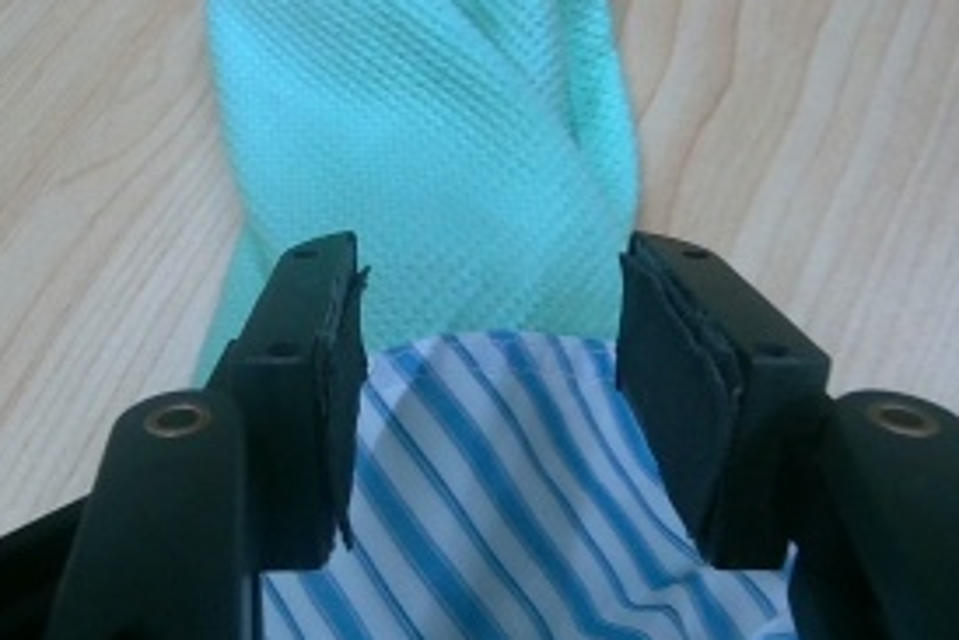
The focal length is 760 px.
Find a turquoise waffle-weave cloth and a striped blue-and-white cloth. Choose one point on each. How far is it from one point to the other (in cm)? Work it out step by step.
Turquoise waffle-weave cloth: pixel (428, 124), depth ≈ 15.2 cm
Striped blue-and-white cloth: pixel (523, 606), depth ≈ 11.7 cm
Gap across the image ≈ 8.4 cm
Depth gap = 15.2 - 11.7 = 3.5 cm
Straight-line distance = √(gap across the image² + depth gap²) = √(8.4² + 3.5²) = 9.1 cm
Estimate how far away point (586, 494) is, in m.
0.126
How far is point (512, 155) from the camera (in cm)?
14.7
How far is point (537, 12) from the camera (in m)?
0.160
